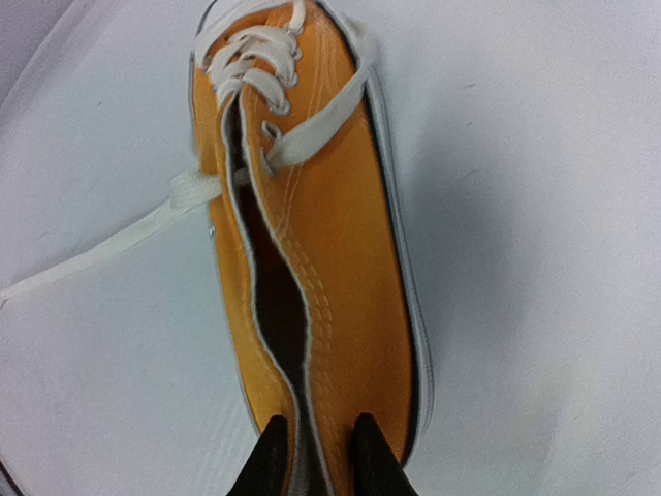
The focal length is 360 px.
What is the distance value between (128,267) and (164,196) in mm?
47

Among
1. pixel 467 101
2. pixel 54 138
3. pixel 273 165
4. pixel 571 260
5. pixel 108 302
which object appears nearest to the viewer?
pixel 273 165

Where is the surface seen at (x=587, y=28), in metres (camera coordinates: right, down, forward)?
(0.167, -0.139, 0.151)

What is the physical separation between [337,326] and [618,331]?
0.124 meters

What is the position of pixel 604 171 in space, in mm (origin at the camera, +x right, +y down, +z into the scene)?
(135, -37, 131)

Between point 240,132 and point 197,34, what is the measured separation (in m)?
0.204

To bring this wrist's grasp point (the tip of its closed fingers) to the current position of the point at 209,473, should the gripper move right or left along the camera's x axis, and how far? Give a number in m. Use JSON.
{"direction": "left", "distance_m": 0.058}

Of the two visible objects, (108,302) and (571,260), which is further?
(108,302)

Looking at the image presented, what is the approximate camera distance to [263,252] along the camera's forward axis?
0.314 ft

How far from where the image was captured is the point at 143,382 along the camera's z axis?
16.7cm

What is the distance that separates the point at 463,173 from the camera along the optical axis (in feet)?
0.495

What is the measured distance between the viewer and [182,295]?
17.4cm

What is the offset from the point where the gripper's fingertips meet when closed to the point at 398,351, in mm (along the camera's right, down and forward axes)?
(21, -20, 10)

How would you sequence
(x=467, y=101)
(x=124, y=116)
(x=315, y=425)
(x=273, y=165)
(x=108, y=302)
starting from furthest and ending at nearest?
1. (x=124, y=116)
2. (x=108, y=302)
3. (x=467, y=101)
4. (x=273, y=165)
5. (x=315, y=425)

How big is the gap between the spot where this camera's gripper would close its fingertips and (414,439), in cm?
5.4

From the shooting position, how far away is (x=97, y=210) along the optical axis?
213mm

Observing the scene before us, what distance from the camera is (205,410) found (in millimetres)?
153

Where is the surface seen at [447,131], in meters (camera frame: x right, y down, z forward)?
(0.060, -0.056, 0.158)

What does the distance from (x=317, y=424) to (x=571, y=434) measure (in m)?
0.111

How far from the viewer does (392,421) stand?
0.312 feet

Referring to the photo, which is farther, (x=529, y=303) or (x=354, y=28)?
(x=354, y=28)

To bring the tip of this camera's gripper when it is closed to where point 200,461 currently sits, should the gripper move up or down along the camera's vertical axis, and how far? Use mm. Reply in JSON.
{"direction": "down", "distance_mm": 53}

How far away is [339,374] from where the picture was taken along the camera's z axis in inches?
3.53

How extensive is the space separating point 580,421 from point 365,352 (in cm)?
10.4

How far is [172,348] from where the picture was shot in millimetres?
167

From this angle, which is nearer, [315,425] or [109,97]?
[315,425]

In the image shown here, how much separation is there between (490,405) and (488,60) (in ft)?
0.568
